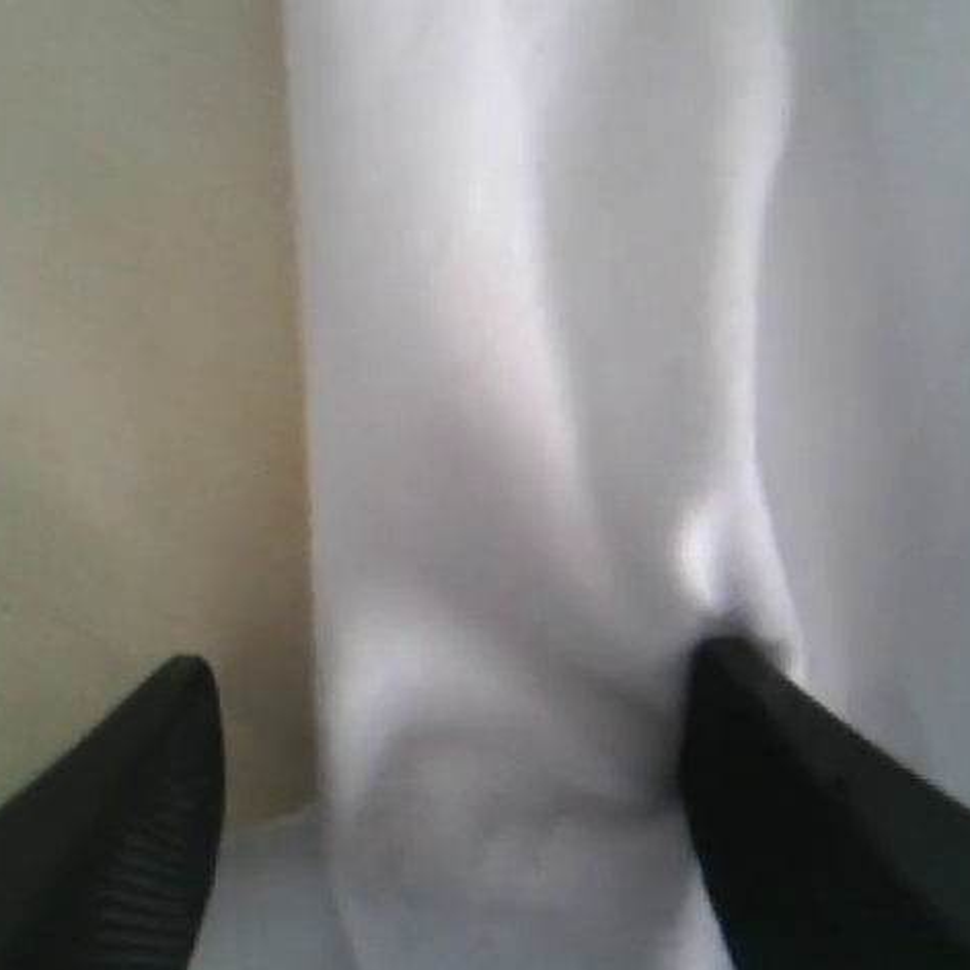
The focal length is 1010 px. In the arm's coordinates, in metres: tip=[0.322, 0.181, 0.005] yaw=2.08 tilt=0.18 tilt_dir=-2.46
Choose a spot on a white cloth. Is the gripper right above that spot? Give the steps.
White cloth: at (705, 303)
Where the gripper would land: (477, 735)
Gap right in the image ≈ 0.024 m
Gap up in the image ≈ 0.051 m
Image right, in the arm's axes = (cos(yaw), sin(yaw)) = (cos(2.08), sin(2.08)) = (-0.487, 0.873)
Image up, in the arm's axes = (-sin(yaw), cos(yaw)) = (-0.873, -0.487)
Move = gap right × image right + gap up × image up = 0.024 × (-0.487, 0.873) + 0.051 × (-0.873, -0.487) = (-0.056, -0.004) m
Target = tip + move = (0.322, 0.181) + (-0.056, -0.004) = (0.266, 0.177) m
Distance to move = √((-0.056)² + (-0.004)²) = 0.056 m
Lined up (within 0.02 m)? 0.056 ≥ 0.02, so no
